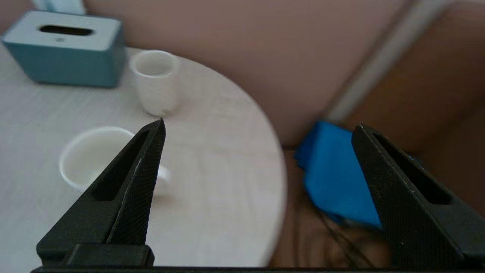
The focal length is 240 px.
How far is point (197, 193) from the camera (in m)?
0.376
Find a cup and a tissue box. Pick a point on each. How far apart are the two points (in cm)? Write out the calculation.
Cup: at (154, 63), depth ≈ 42.6 cm
Tissue box: at (64, 46), depth ≈ 40.1 cm
Difference across the image ≈ 14.1 cm
Depth difference = 42.6 − 40.1 = 2.5 cm
Total distance = √(difference across the image² + depth difference²) = √(14.1² + 2.5²) = 14.3 cm
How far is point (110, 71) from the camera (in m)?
0.453
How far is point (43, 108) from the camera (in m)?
0.429
